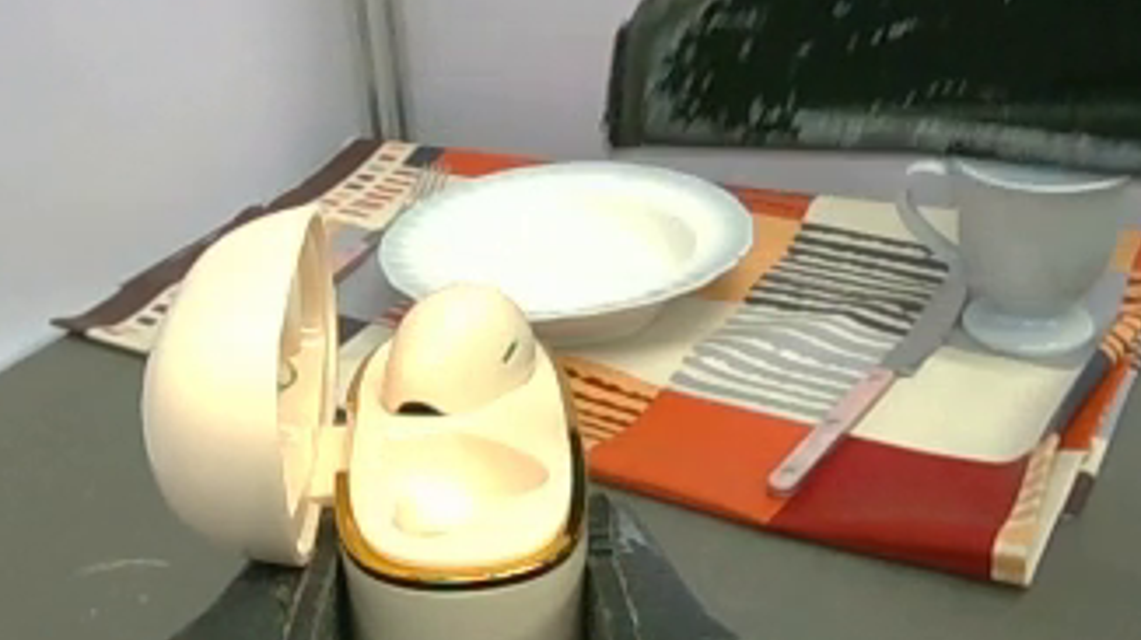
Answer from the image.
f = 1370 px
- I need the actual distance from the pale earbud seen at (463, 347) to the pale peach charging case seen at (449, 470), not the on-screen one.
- 1.6 cm
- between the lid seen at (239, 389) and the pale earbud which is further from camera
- the pale earbud
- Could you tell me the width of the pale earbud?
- 1.5 cm
